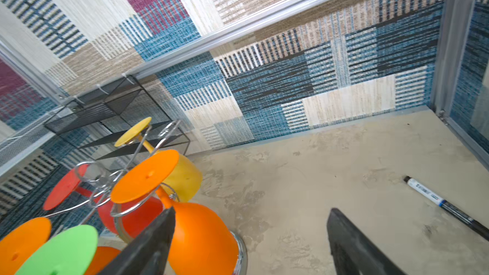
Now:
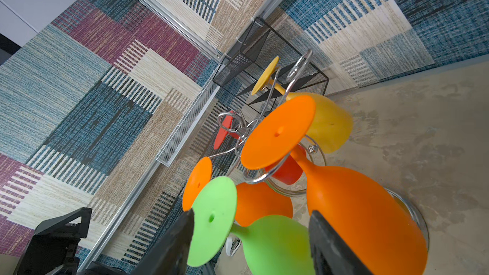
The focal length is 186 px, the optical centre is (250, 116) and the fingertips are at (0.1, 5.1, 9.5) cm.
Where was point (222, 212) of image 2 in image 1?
[74, 261]
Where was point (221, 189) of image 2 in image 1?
[73, 239]
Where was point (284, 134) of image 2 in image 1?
[154, 176]
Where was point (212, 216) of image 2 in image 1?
[54, 272]
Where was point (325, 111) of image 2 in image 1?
[183, 167]
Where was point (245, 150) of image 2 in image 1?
[117, 188]
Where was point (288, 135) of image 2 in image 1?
[157, 177]
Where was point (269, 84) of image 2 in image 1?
[137, 139]
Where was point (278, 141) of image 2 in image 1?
[148, 181]
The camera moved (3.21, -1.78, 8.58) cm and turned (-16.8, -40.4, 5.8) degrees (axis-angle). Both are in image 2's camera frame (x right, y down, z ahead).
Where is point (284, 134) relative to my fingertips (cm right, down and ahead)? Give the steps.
Same point in image 1: (154, 176)
Lens distortion: small, but non-square pixels can throw off triangulation
Depth ≈ 14.6 cm
Right of the camera = (x - centre x) · depth / focal length = (284 - 250) · 14.6 / 186 = 2.7 cm
Down from the camera = (y - centre y) · depth / focal length = (134 - 116) · 14.6 / 186 = 1.4 cm
From the fingertips = (right, down, depth) - fingertips = (2.7, 1.4, 14.6) - (0.1, 5.1, 9.5) = (2.6, -3.7, 5.1) cm
Would closing now pinch that exact spot? no
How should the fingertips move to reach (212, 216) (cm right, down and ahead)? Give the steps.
Same point in image 1: (54, 272)
Lens distortion: small
Corrected for the turn = (54, 272) rotated by (16.8, 40.4, -5.8) degrees = (248, 173)
Shift in y = 173 - 216 = -43 px
Pixels from centre = 173 - 116 = 57 px
Depth = (focal length · move down - pixels from centre · move ahead) / shift = (186 · (-1.78) - 57 · 8.58) / (-43) = (-331.08 - 489.06) / (-43) = -820.14 / (-43) = 19.1 cm
Right of the camera ≈ -4.0 cm
Down from the camera ≈ 9.6 cm
From the fingertips = (right, down, depth) - fingertips = (-4.0, 9.6, 19.1) - (0.1, 5.1, 9.5) = (-4.1, 4.5, 9.6) cm
Would closing now pinch that exact spot? no
